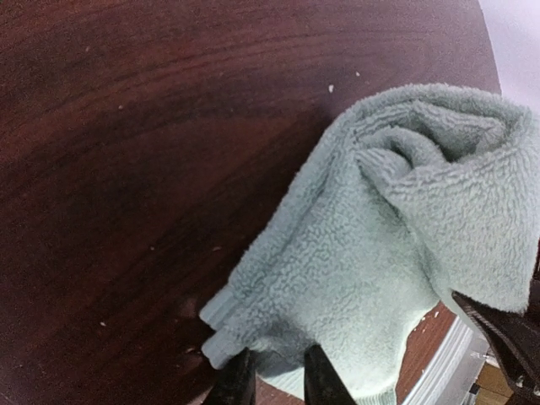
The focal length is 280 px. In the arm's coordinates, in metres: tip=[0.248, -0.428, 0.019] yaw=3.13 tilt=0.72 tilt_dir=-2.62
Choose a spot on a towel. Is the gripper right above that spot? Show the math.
Towel: at (411, 207)
Going straight down, the gripper lands at: (280, 358)
Error right in the image ≈ 0.023 m
Error up in the image ≈ 0.055 m
Image right, in the arm's axes = (cos(yaw), sin(yaw)) = (cos(3.13), sin(3.13)) = (-1.000, 0.012)
Image up, in the arm's axes = (-sin(yaw), cos(yaw)) = (-0.012, -1.000)
Move = error right · image right + error up · image up = 0.023 · (-1.000, 0.012) + 0.055 · (-0.012, -1.000) = (-0.024, -0.055) m
Target = tip + move = (0.248, -0.428) + (-0.024, -0.055) = (0.224, -0.483) m
Length of the move = √((-0.024)² + (-0.055)²) = 0.060 m
Lined up (within 0.02 m)? 0.060 ≥ 0.02, so no
